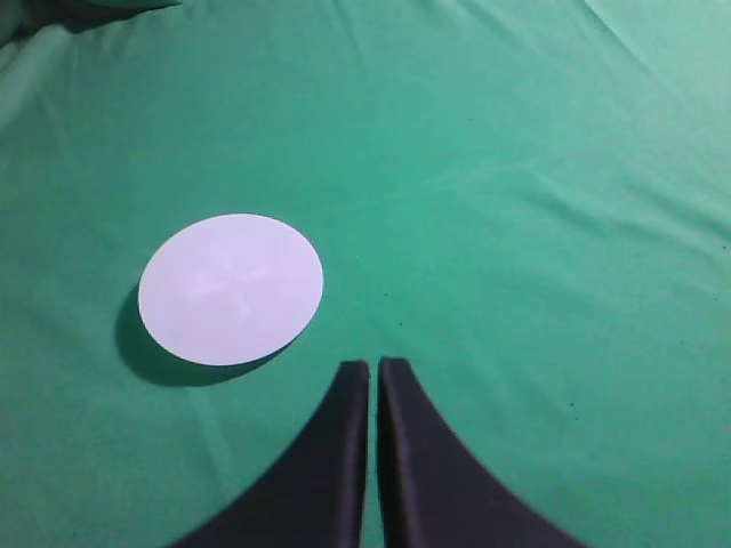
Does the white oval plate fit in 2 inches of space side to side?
No

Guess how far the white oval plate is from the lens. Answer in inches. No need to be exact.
About 15 inches

